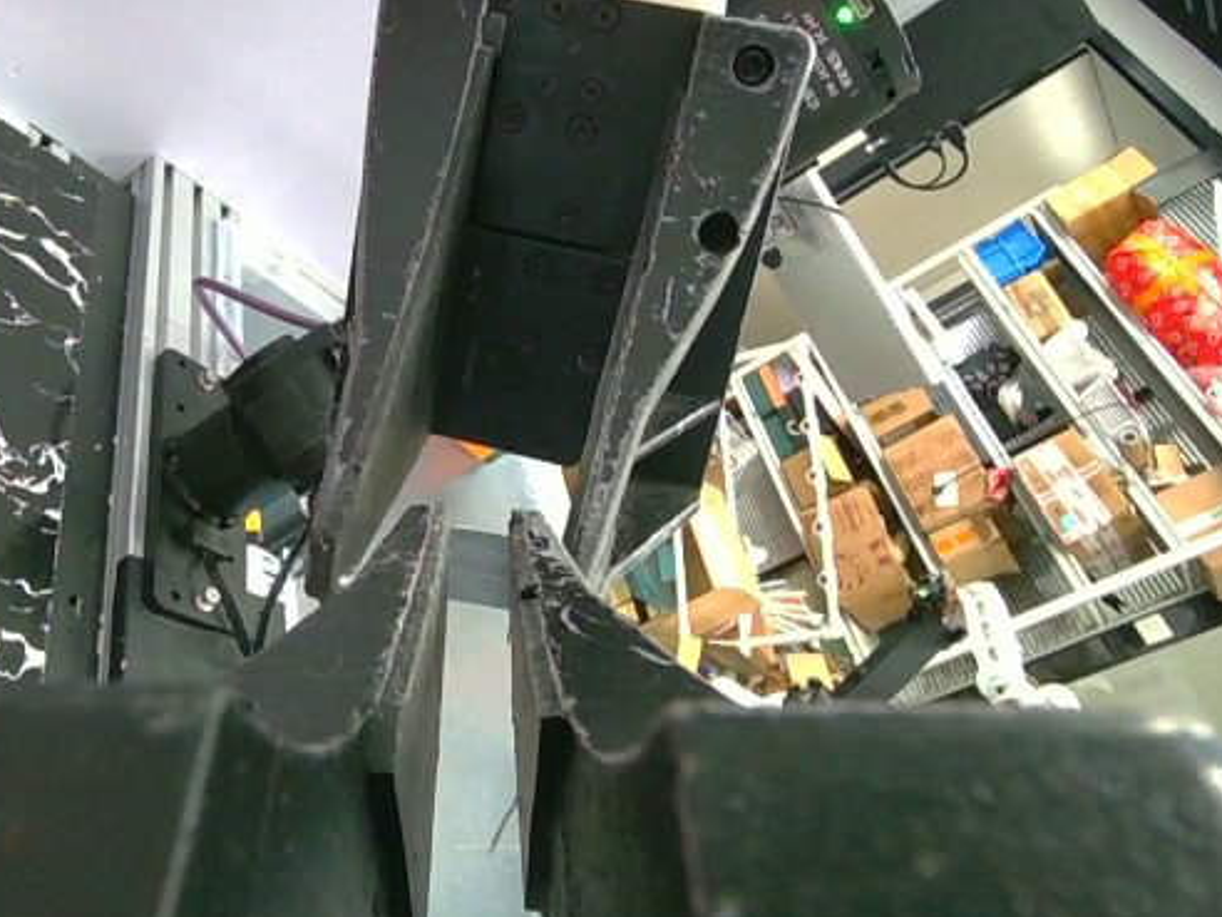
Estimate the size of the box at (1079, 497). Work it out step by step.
Real size ≈ 51.8 cm
Edge pixels: (1047, 444), (1123, 567)
Size in the image = √((1123 − 1047)² + (567 − 444)²) = 145 px
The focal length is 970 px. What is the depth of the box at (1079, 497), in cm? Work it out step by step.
Depth = focal length × real size / size in the image = 970 × 51.8 / 145 = 346.5 cm
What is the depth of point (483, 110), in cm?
19.7
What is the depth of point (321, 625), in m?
0.096
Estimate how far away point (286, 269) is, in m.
0.876
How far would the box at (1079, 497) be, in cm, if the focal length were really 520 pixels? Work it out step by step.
Depth = focal length × real size / size in the image = 520 × 51.8 / 145 = 185.8 cm
